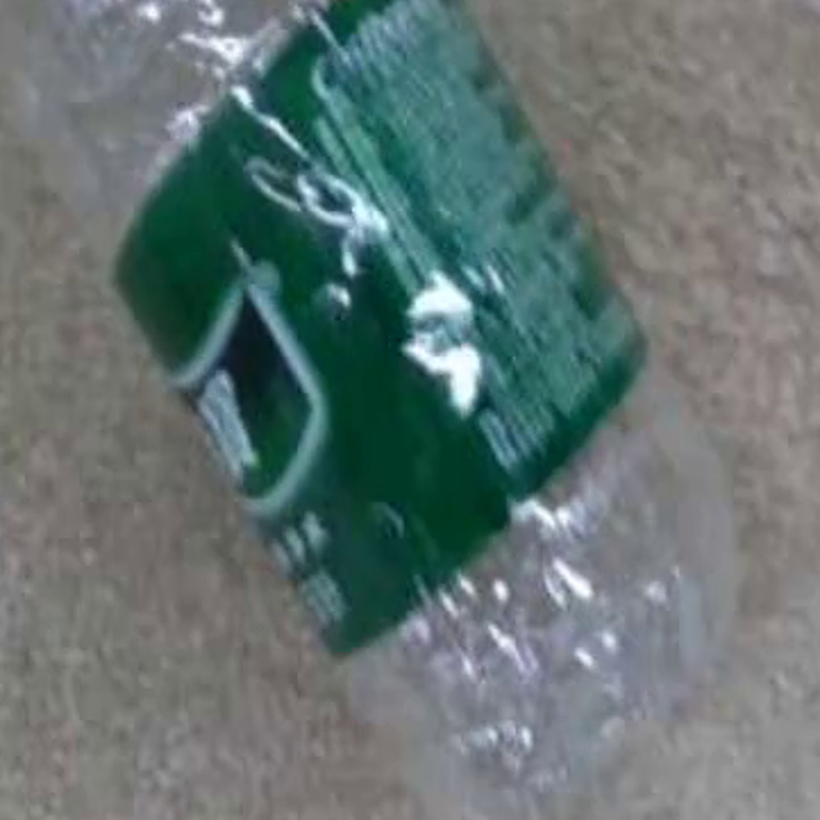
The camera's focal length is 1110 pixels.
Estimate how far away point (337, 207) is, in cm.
14.5
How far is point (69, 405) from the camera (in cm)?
19.3
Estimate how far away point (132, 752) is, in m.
0.200
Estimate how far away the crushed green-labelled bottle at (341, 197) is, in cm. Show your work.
Physical size: about 5.9 cm
Edges: (131, 313), (518, 101)
Size in pixels = sqrt((518 - 131)^2 + (313 - 101)^2) = 441 px
Distance from the camera = focal length * physical size / size in pixels = 1110 * 5.9 / 441 = 14.9 cm
